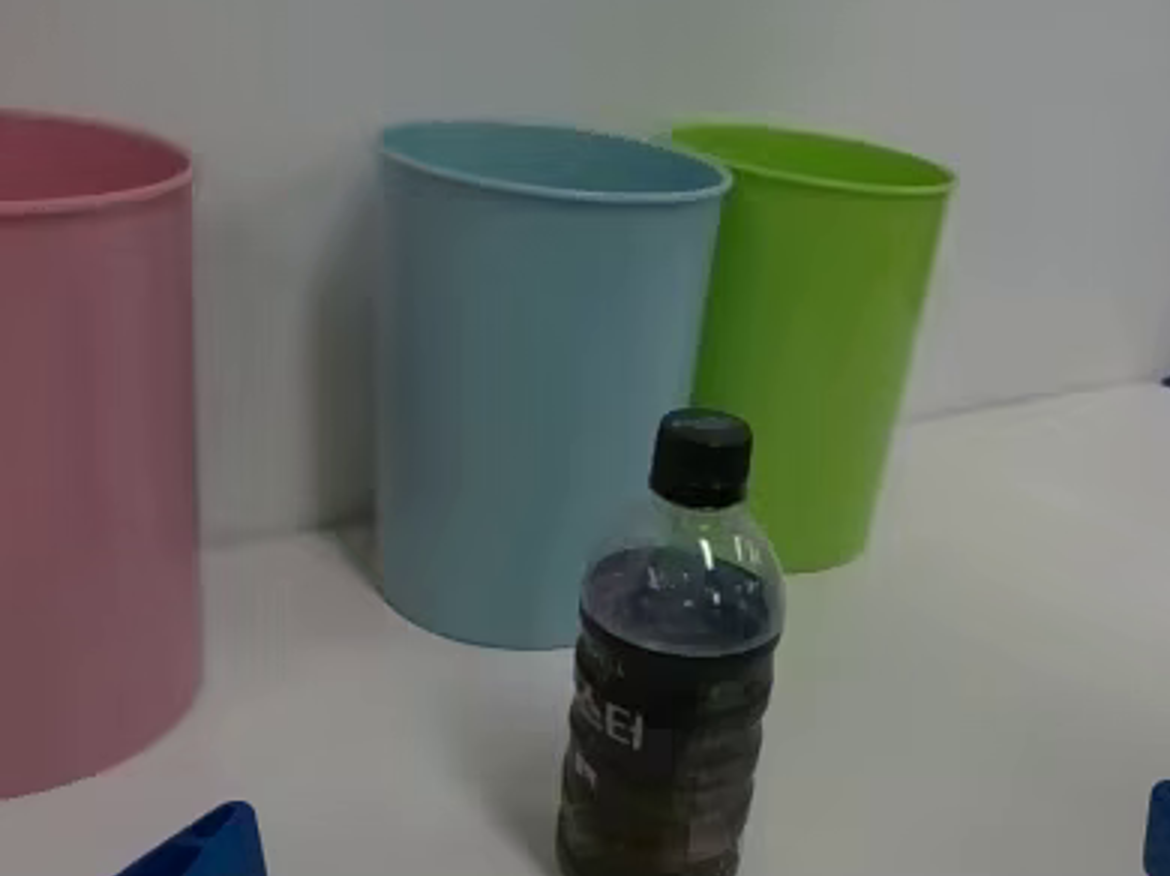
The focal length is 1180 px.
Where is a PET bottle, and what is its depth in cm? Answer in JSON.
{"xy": [670, 685], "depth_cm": 37.3}
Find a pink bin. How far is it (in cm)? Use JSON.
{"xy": [76, 430], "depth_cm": 39.4}
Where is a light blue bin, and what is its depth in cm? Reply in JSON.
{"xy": [544, 376], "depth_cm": 50.3}
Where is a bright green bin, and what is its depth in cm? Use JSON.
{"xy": [811, 328], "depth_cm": 60.0}
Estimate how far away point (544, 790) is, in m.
0.481
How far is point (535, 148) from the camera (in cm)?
59.6
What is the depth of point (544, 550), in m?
0.540
